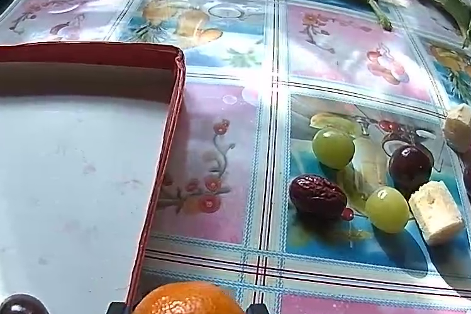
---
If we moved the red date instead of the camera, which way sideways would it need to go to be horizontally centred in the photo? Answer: left
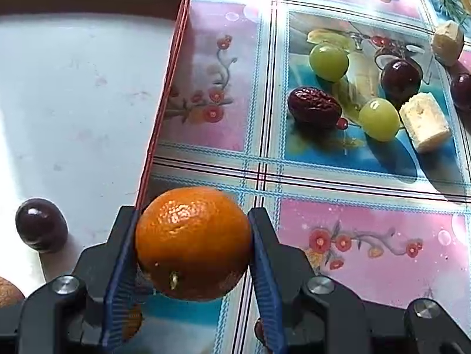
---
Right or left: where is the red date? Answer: right
